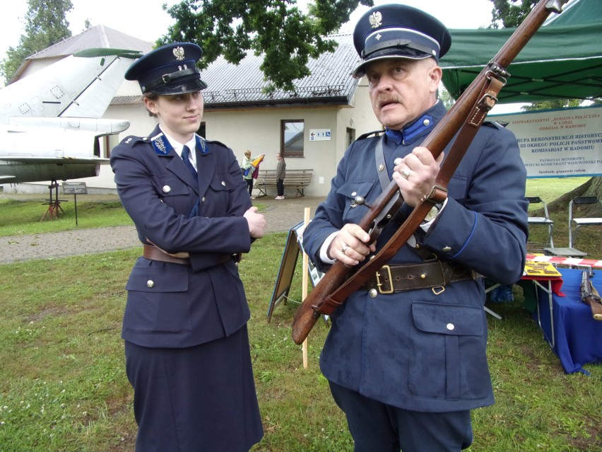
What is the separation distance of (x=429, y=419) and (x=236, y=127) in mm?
19122

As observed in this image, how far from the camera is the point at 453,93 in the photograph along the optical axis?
286 inches

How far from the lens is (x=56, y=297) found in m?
5.91

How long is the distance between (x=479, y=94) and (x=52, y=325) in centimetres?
518

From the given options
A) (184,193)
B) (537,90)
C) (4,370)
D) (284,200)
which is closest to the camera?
(184,193)

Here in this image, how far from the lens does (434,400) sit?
149 cm

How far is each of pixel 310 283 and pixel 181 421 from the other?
375cm

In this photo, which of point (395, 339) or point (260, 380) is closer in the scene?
point (395, 339)

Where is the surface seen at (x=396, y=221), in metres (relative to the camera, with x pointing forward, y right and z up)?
(1.63, 0.36, 0.02)

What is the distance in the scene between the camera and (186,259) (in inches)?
82.4

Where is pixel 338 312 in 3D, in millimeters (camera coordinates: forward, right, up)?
(1825, 157, -365)

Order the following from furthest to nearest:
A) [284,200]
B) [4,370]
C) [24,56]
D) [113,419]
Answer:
[24,56]
[284,200]
[4,370]
[113,419]

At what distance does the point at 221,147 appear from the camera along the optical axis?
8.13 ft

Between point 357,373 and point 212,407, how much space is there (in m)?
0.90

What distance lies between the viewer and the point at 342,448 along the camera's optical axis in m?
2.87

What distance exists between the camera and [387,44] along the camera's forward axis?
1.58 metres

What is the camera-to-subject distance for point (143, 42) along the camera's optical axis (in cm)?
2903

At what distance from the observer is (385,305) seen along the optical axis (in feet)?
5.30

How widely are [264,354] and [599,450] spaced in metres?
2.65

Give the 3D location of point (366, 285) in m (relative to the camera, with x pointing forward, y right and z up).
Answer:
(1.68, 0.25, -0.23)

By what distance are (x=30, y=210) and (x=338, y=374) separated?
18.5m

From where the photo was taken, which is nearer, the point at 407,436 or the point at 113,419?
the point at 407,436
